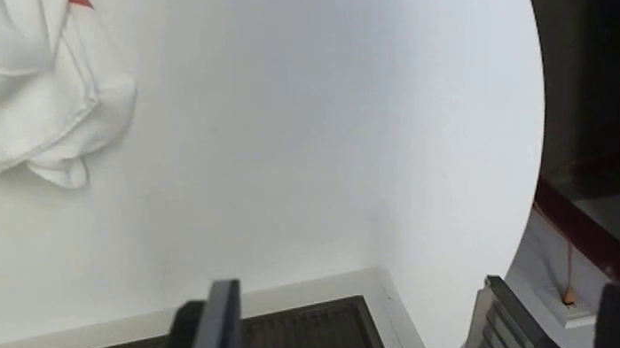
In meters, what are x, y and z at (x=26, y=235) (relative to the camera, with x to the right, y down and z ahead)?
(-0.314, 0.069, 0.709)

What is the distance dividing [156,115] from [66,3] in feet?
0.450

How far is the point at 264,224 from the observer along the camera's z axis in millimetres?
738

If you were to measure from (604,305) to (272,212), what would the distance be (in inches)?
23.08

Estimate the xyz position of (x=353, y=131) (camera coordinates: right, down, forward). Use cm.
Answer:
(4.6, -4.5, 70.8)

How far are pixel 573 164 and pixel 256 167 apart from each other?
1.319m

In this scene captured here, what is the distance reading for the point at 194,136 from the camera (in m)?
0.689

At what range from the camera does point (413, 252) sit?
30.49 inches

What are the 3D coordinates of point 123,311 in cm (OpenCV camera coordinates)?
(-22.2, 16.4, 75.9)

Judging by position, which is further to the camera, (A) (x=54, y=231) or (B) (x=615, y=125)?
(B) (x=615, y=125)

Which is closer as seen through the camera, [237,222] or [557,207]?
[237,222]

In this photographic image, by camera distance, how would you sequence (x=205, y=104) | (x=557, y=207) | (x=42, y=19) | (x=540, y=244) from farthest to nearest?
(x=557, y=207) > (x=540, y=244) > (x=205, y=104) > (x=42, y=19)

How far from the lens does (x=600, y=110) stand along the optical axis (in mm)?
1735

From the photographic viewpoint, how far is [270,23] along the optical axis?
65.4cm

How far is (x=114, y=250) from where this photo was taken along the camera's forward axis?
72.8 cm

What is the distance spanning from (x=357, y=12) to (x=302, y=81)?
0.087m

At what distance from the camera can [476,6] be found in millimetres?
671

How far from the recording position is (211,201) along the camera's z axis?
719mm

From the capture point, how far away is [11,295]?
73.4 centimetres

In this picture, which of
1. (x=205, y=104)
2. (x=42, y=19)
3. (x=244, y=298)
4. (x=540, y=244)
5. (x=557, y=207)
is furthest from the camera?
(x=557, y=207)

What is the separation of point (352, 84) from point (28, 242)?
39.4cm

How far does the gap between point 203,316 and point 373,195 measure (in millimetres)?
611

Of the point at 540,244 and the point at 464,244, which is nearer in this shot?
the point at 464,244
